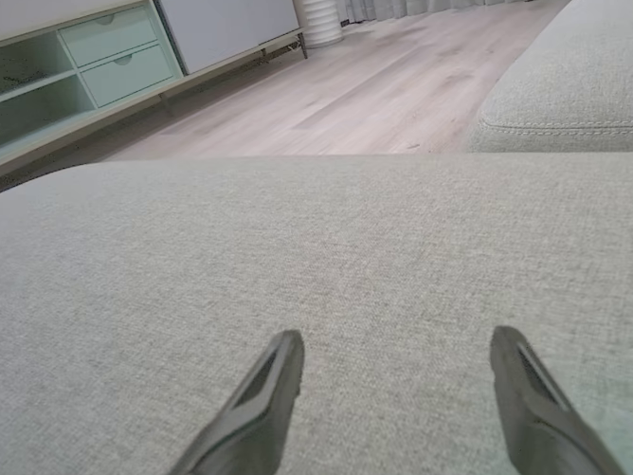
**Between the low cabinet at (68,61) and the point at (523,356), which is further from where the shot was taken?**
The low cabinet at (68,61) lies farther out.

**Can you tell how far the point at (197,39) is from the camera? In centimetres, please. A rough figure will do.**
It's about 237 cm away.

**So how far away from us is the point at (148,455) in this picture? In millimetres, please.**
It's 123 mm away.

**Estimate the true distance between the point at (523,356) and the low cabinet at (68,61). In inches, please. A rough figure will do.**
Around 86 in.

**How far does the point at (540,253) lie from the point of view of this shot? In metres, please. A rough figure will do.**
About 0.15 m from the camera.

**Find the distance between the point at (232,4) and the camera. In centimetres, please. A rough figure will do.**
That's 252 cm.

